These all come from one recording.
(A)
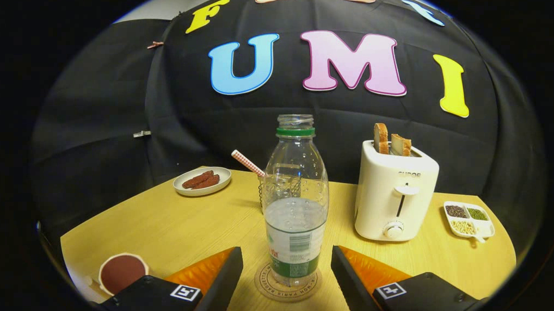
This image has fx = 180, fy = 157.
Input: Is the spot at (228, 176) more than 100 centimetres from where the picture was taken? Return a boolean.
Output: False
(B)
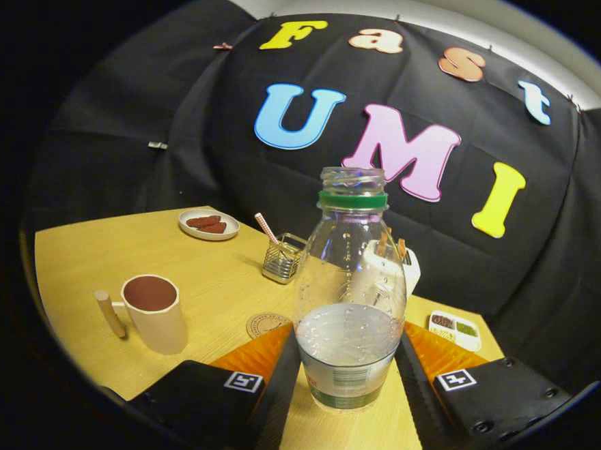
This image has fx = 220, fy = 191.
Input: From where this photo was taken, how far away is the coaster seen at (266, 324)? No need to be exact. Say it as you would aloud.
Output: Thirty-five centimetres.
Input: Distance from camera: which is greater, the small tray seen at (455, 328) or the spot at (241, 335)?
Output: The small tray seen at (455, 328).
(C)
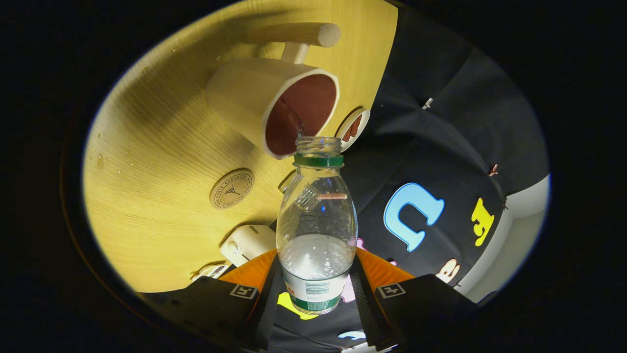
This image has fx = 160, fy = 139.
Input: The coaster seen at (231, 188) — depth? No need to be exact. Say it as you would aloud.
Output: Twenty-four centimetres.
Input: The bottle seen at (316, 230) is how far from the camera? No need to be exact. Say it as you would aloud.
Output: Ten centimetres.
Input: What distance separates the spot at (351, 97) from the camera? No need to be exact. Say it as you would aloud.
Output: Forty-one centimetres.
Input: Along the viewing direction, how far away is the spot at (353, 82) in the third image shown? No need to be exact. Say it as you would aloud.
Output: Thirty-four centimetres.
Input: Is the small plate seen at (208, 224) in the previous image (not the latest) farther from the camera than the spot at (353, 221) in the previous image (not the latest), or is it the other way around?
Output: The small plate seen at (208, 224) in the previous image (not the latest).
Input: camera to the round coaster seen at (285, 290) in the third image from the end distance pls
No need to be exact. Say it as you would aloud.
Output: Sixteen centimetres.
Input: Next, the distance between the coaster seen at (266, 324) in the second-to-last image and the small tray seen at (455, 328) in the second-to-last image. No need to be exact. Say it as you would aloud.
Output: Forty-six centimetres.
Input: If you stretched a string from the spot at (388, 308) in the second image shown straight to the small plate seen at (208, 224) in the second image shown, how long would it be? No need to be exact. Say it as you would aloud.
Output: Sixty-eight centimetres.
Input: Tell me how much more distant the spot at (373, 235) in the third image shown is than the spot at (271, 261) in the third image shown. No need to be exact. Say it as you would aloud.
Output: Fifty-two centimetres.
